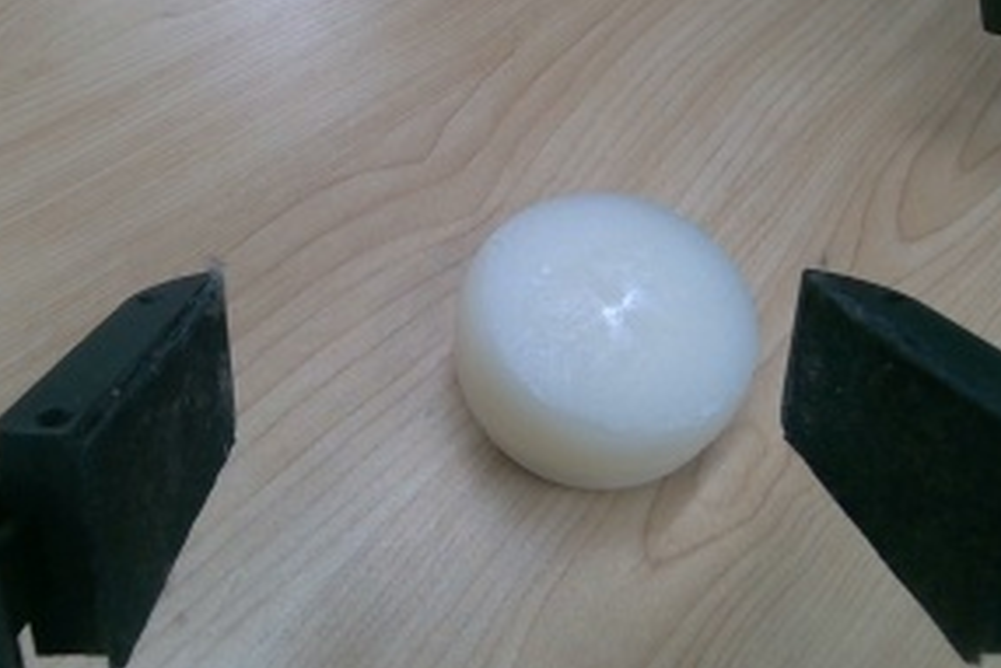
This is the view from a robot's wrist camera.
Judging by eye, the white puck is sixteen centimetres from the camera.
The true width of the white puck is six centimetres.
